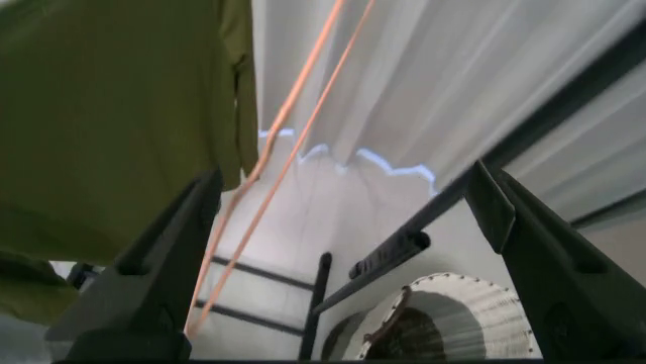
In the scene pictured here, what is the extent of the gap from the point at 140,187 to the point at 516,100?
0.999 metres

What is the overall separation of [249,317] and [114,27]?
91.0 centimetres

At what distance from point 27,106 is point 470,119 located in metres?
1.116

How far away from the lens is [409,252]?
448 mm

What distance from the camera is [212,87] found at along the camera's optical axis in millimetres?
477

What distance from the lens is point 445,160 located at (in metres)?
1.290

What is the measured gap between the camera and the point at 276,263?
1.121 m

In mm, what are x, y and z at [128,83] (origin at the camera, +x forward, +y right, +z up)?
(363, -215, 110)

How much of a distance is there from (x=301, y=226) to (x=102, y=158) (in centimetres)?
86.0

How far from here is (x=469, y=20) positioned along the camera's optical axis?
2.664ft

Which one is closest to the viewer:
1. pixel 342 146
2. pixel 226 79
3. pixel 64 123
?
pixel 64 123

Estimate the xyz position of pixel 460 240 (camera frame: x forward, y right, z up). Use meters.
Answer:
(1.323, 0.565, -0.233)

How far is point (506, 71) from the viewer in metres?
0.916

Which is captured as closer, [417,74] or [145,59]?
[145,59]

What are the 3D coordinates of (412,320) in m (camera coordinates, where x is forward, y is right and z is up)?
(1.014, 0.283, -0.427)

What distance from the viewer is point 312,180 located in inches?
51.05

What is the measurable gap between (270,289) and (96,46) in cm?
90.9

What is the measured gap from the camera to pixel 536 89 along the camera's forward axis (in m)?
0.898

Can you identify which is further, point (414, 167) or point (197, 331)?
point (414, 167)

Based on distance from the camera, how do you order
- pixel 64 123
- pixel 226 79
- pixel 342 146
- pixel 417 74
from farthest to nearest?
1. pixel 342 146
2. pixel 417 74
3. pixel 226 79
4. pixel 64 123

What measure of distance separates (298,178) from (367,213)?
305 mm

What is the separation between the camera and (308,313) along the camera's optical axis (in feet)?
3.458

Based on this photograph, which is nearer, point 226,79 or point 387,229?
point 226,79
